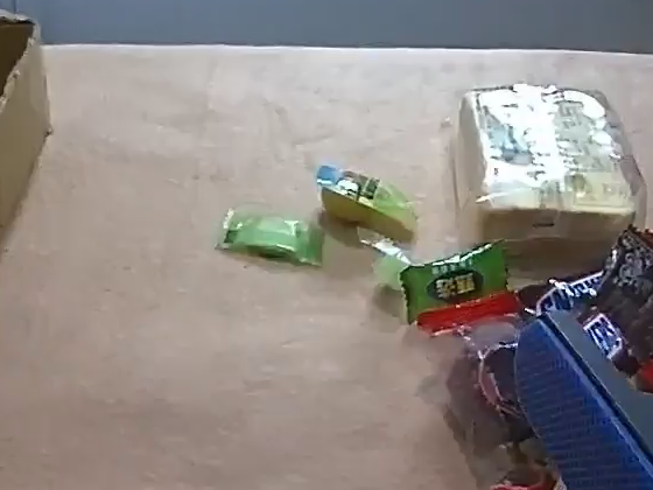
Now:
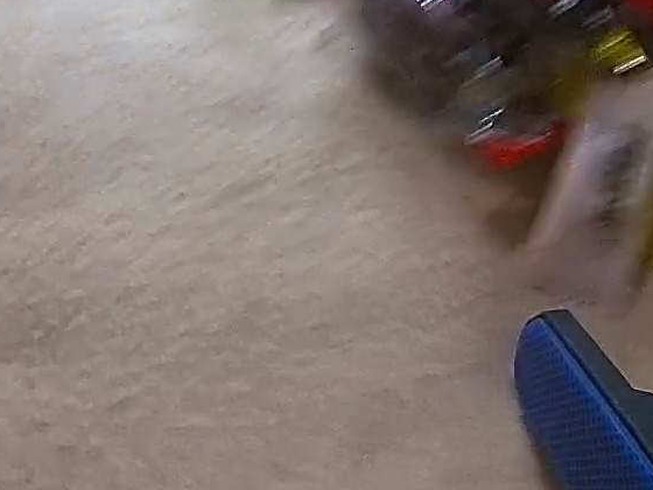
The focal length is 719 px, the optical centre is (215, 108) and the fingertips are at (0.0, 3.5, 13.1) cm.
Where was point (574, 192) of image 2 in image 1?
out of view
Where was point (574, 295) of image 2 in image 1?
out of view
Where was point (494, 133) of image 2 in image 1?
[507, 485]
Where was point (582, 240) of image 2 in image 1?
out of view
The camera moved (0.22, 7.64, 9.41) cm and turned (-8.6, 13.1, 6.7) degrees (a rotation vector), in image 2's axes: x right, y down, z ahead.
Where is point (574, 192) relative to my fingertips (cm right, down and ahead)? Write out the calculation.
Same point in image 1: out of view, so can't triangulate
Estimated depth: about 12.6 cm
Right of the camera: about 6.9 cm
Down from the camera: about 1.6 cm
From the fingertips = (right, down, depth) - fingertips = (6.9, 1.6, 12.6) - (0.0, 3.5, 13.1) = (6.9, -1.9, -0.5) cm
Between the fingers? no
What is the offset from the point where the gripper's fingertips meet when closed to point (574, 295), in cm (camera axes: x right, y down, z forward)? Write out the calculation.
Same point in image 1: out of view, so can't triangulate
Estimated depth: about 12.3 cm
Right of the camera: about 6.9 cm
Down from the camera: about 3.6 cm
From the fingertips = (right, down, depth) - fingertips = (6.9, 3.6, 12.3) - (0.0, 3.5, 13.1) = (6.9, 0.1, -0.8) cm
Between the fingers? no
